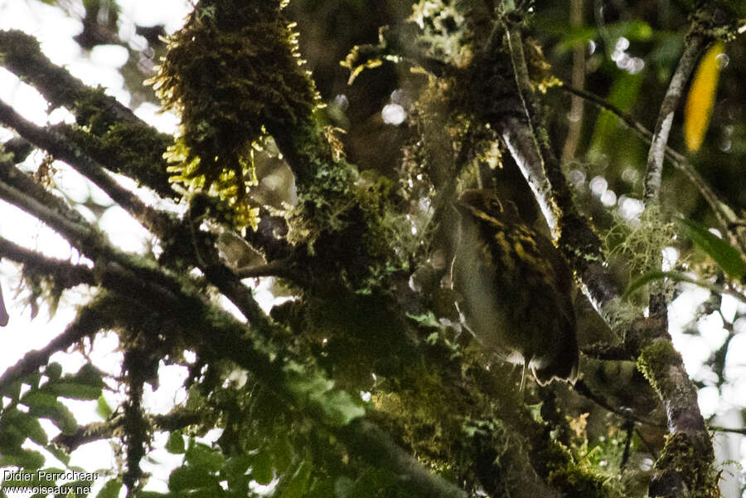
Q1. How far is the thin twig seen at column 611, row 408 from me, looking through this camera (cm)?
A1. 50.2 cm or so.

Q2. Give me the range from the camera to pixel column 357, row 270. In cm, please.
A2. Estimated at 45.6 cm.

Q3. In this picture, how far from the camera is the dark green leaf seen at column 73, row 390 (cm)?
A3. Looks like 48.8 cm.

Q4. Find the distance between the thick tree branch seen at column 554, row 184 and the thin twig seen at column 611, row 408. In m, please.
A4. It's about 0.135 m.

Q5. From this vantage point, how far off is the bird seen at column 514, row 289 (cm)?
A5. The bird seen at column 514, row 289 sits about 46.3 cm away.

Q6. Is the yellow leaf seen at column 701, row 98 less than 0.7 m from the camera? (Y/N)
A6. Y.

